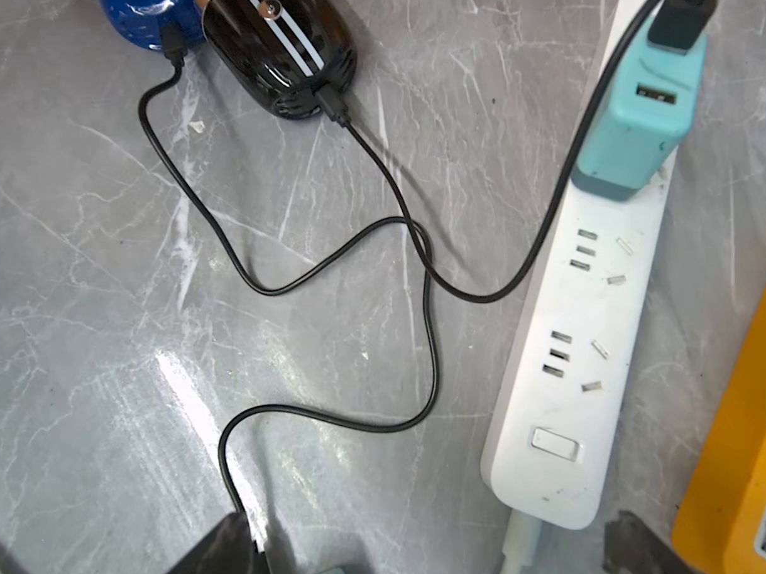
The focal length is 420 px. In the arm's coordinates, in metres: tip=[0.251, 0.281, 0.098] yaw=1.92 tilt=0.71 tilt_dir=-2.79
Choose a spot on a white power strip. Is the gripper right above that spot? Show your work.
White power strip: pixel (550, 440)
Spot straight below the gripper: (431, 477)
Offset right in the image ~ 0.043 m
Offset up in the image ~ 0.015 m
Image right, in the arm's axes = (cos(yaw), sin(yaw)) = (cos(1.92), sin(1.92)) = (-0.342, 0.940)
Image up, in the arm's axes = (-sin(yaw), cos(yaw)) = (-0.940, -0.342)
Move = offset right * image right + offset up * image up = 0.043 * (-0.342, 0.940) + 0.015 * (-0.940, -0.342) = (-0.029, 0.035) m
Goal = tip + move = (0.251, 0.281) + (-0.029, 0.035) = (0.222, 0.316) m
Distance to move = sqrt((-0.029)**2 + 0.035**2) = 0.045 m
Lined up (within 0.02 m)? 0.045 >= 0.02, so no
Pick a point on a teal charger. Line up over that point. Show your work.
Teal charger: pixel (641, 126)
Spot straight below the gripper: (431, 477)
Offset right in the image ~ 0.064 m
Offset up in the image ~ 0.105 m
Image right, in the arm's axes = (cos(yaw), sin(yaw)) = (cos(1.92), sin(1.92)) = (-0.342, 0.940)
Image up, in the arm's axes = (-sin(yaw), cos(yaw)) = (-0.940, -0.342)
Move = offset right * image right + offset up * image up = 0.064 * (-0.342, 0.940) + 0.105 * (-0.940, -0.342) = (-0.121, 0.024) m
Goal = tip + move = (0.251, 0.281) + (-0.121, 0.024) = (0.130, 0.305) m
Distance to move = sqrt((-0.121)**2 + 0.024**2) = 0.123 m
Lined up already (within 0.02 m)? 0.123 >= 0.02, so no
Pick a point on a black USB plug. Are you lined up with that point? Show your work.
Black USB plug: pixel (688, 9)
Spot straight below the gripper: (431, 477)
Offset right in the image ~ 0.073 m
Offset up in the image ~ 0.130 m
Image right, in the arm's axes = (cos(yaw), sin(yaw)) = (cos(1.92), sin(1.92)) = (-0.342, 0.940)
Image up, in the arm's axes = (-sin(yaw), cos(yaw)) = (-0.940, -0.342)
Move = offset right * image right + offset up * image up = 0.073 * (-0.342, 0.940) + 0.130 * (-0.940, -0.342) = (-0.147, 0.024) m
Goal = tip + move = (0.251, 0.281) + (-0.147, 0.024) = (0.104, 0.305) m
Distance to move = sqrt((-0.147)**2 + 0.024**2) = 0.149 m
Lined up (within 0.02 m)? 0.149 >= 0.02, so no
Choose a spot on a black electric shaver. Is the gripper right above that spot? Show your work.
Black electric shaver: pixel (277, 32)
Spot straight below the gripper: (431, 477)
Offset right in the image ~ -0.069 m
Offset up in the image ~ 0.173 m
Image right, in the arm's axes = (cos(yaw), sin(yaw)) = (cos(1.92), sin(1.92)) = (-0.342, 0.940)
Image up, in the arm's axes = (-sin(yaw), cos(yaw)) = (-0.940, -0.342)
Move = offset right * image right + offset up * image up = -0.069 * (-0.342, 0.940) + 0.173 * (-0.940, -0.342) = (-0.139, -0.124) m
Goal = tip + move = (0.251, 0.281) + (-0.139, -0.124) = (0.112, 0.157) m
Distance to move = sqrt((-0.139)**2 + (-0.124)**2) = 0.186 m
Lined up (within 0.02 m)? 0.186 >= 0.02, so no
